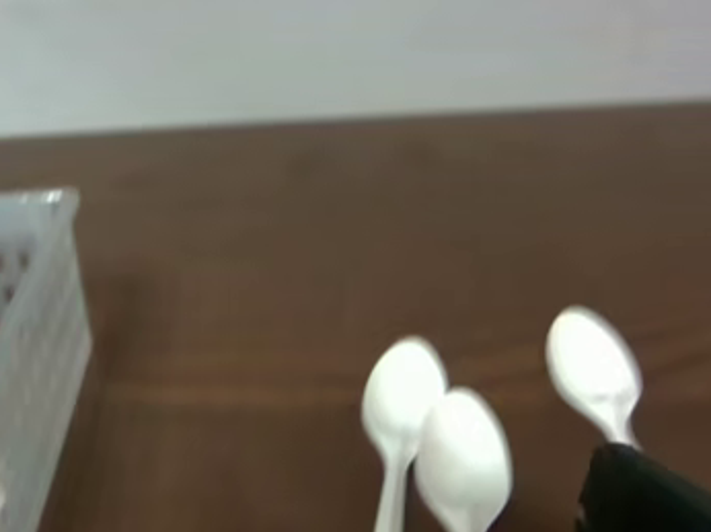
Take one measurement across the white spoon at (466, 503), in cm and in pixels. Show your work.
Real size ≈ 3.1 cm
Edges: (426, 503), (504, 503)
Size in the image = 504 - 426 = 78 px
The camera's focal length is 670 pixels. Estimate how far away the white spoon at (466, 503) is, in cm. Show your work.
Distance = focal length * real size / size in the image = 670 * 3.1 / 78 = 26.6 cm
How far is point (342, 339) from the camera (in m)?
0.361
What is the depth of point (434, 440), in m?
0.285
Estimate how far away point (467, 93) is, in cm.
59.5
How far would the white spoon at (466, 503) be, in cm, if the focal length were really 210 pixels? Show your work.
Distance = focal length * real size / size in the image = 210 * 3.1 / 78 = 8.3 cm
